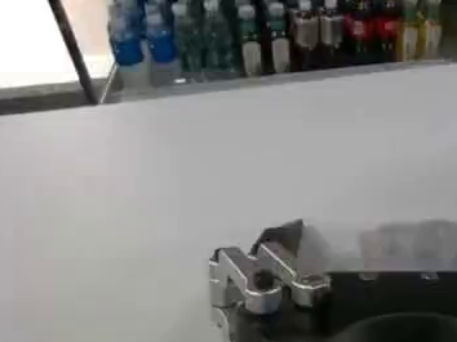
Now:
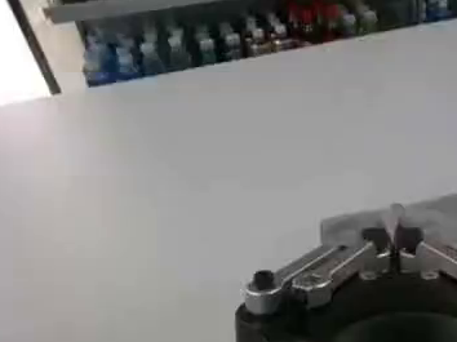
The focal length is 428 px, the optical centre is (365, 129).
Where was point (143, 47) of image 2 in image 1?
[175, 7]
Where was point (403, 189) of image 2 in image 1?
out of view
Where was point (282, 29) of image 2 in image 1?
[332, 3]
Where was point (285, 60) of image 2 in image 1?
[371, 89]
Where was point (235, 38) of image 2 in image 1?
[279, 7]
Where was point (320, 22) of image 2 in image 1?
[377, 0]
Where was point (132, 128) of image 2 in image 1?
[143, 201]
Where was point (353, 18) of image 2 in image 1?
out of view
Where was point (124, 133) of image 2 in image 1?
[131, 210]
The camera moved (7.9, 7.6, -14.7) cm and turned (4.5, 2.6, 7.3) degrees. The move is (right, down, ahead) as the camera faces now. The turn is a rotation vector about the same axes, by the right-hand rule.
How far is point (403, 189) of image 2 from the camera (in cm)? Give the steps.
In image 1: out of view, so can't triangulate
Depth by eye: about 28.9 cm
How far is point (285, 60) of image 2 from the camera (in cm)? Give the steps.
In image 1: (371, 89)
Lens distortion: small
Without the rotation = (371, 89) rotated by (-4.5, -2.6, -7.3) degrees = (349, 123)
Shift in x = 349 - 285 = 64 px
Pixels from centre = 349 - 365 = -16 px
Depth = (focal length * move right - pixels from centre * move ahead) / shift = (428 * 7.9 - (-16) * (-14.7)) / 64 = (3381.2 - 235.2) / 64 = 3146 / 64 = 49.2 cm
